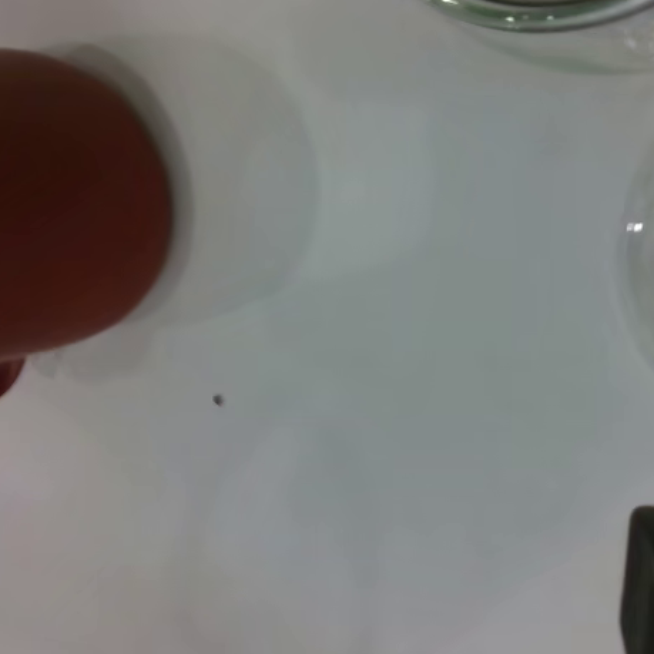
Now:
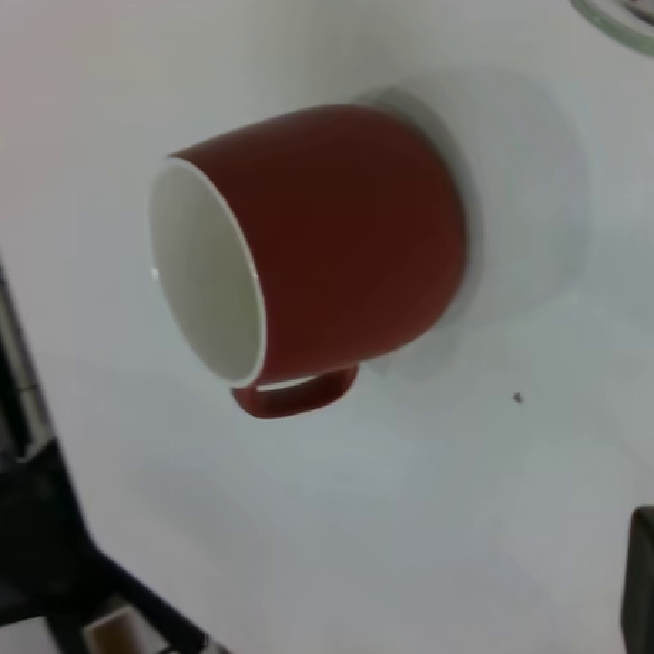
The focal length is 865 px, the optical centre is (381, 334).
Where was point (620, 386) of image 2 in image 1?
[330, 387]
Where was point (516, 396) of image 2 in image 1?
[216, 398]
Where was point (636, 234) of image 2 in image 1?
[357, 229]
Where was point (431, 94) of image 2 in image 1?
[136, 58]
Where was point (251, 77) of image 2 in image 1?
out of view
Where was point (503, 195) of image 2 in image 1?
[216, 178]
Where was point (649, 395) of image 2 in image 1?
[359, 395]
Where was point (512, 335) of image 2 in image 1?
[216, 331]
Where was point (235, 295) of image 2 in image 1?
out of view
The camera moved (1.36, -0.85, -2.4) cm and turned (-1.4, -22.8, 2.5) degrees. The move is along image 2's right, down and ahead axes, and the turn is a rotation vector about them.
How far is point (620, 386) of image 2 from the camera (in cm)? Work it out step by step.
Match in image 1: (330, 387)
Lens distortion: small
Corrected for the turn = (330, 387) rotated by (1.4, 22.8, -2.5) degrees = (688, 362)
Parallax in x = 688 - 620 = 68 px
Pixels from centre = 688 - 381 = 307 px
Depth = (focal length * move right - pixels from centre * move ahead) / parallax = (865 * 1.36 - 307 * (-2.4)) / 68 = (1176.4 - (-736.8)) / 68 = 1913.2 / 68 = 28.1 cm
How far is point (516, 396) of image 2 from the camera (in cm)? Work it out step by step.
Match in image 1: (216, 398)
Lens distortion: small
Corrected for the turn = (216, 398) rotated by (1.4, 22.8, -2.5) degrees = (567, 376)
Parallax in x = 567 - 516 = 51 px
Pixels from centre = 567 - 381 = 186 px
Depth = (focal length * move right - pixels from centre * move ahead) / parallax = (865 * 1.36 - 186 * (-2.4)) / 51 = (1176.4 - (-446.4)) / 51 = 1622.8 / 51 = 31.8 cm
